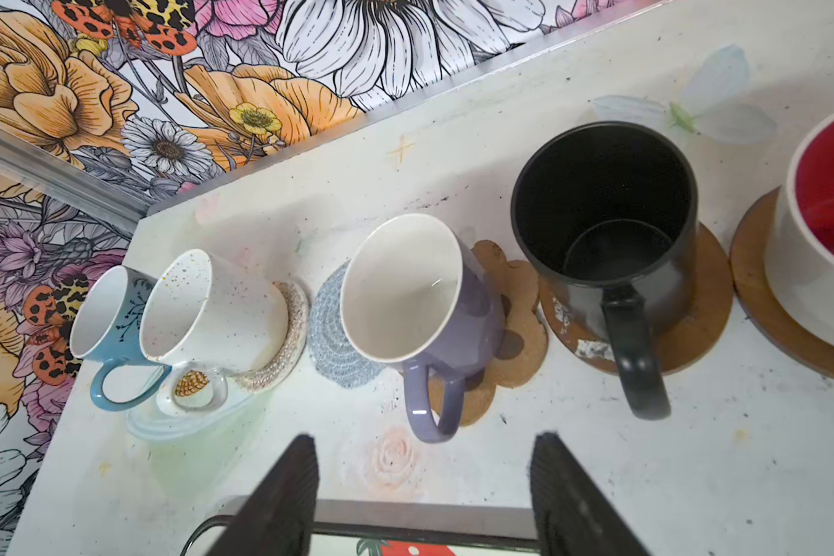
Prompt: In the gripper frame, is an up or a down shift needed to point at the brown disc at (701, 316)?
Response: down

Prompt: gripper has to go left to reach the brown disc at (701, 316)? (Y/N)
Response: N

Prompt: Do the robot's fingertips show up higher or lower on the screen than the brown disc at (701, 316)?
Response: lower

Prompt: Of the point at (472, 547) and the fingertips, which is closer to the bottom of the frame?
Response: the point at (472, 547)

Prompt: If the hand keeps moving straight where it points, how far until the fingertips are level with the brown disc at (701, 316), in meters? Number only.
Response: 0.123

